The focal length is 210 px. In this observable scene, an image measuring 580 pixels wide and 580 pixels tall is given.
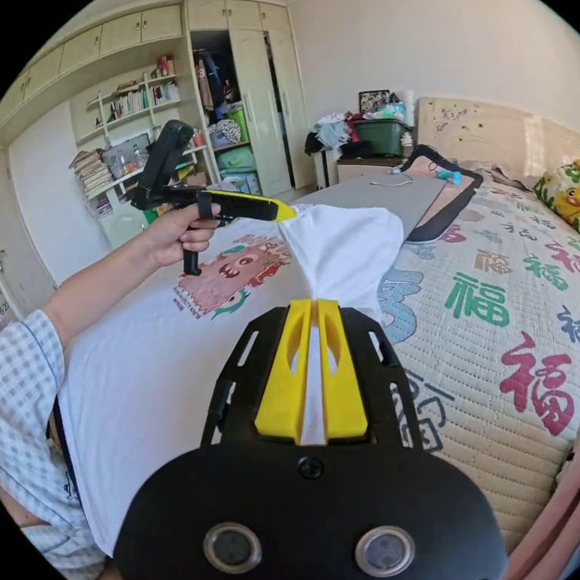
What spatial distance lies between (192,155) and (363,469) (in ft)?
7.424

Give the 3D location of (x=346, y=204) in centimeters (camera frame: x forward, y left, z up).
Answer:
(56.9, -15.8, 25.0)

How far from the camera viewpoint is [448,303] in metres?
0.208

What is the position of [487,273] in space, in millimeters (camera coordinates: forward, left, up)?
(231, -298, 31)

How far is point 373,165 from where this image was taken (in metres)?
1.326

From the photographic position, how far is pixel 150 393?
0.610 feet

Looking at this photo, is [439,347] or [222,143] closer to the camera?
[439,347]

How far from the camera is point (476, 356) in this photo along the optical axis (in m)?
0.147

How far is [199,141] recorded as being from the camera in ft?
5.243

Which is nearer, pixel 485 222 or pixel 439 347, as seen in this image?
pixel 439 347

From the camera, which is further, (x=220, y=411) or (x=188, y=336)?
(x=188, y=336)

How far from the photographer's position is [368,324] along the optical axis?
0.302 feet

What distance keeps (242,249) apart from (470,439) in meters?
0.442

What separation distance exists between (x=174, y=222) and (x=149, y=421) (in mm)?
209

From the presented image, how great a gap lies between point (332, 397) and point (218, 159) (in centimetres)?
229.9

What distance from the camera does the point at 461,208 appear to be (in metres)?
0.451

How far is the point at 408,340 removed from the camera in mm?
185

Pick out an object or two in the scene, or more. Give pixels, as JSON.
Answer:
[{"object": "bed", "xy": [523, 330]}]
